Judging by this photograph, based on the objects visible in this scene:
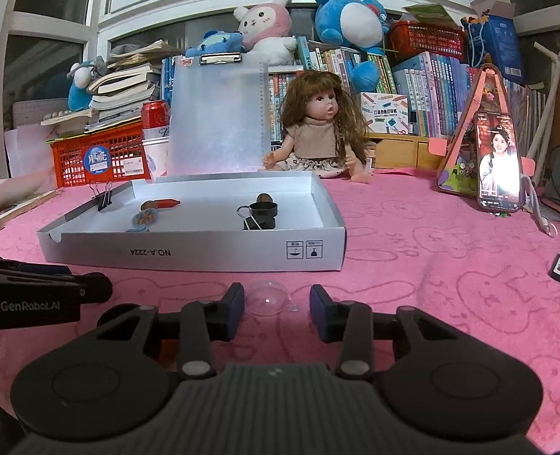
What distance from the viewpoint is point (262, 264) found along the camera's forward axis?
205mm

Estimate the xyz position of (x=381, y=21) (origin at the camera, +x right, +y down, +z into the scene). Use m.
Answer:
(0.304, -0.607, 0.592)

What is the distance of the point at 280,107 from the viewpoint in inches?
22.55

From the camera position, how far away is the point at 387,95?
1.814 feet

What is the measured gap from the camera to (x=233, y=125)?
0.56 metres

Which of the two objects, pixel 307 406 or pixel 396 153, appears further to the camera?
pixel 396 153

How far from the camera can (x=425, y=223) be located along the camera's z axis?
302mm

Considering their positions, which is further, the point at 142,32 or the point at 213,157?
the point at 142,32

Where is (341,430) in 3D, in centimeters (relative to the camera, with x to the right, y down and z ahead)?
(1.1, 3.7, 3.8)

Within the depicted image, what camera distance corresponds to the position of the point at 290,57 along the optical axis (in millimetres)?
593

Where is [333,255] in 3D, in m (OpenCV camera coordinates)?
(0.040, 0.021, 0.202)

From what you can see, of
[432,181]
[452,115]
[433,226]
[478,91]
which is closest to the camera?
[433,226]

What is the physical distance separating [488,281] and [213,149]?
533 mm

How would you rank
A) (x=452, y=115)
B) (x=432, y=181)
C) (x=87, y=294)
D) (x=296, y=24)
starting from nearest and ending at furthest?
1. (x=87, y=294)
2. (x=432, y=181)
3. (x=452, y=115)
4. (x=296, y=24)

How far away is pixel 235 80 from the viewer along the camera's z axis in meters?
0.56

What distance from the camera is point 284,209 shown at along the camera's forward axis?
34.2cm

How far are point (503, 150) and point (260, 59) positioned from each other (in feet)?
1.79

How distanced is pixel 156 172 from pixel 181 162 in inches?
2.77

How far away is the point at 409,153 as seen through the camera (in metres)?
0.58

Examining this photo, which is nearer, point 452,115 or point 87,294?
point 87,294

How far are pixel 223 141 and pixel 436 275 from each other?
48.9 cm

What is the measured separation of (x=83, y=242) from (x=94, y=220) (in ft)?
0.42

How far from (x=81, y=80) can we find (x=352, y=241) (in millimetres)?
803
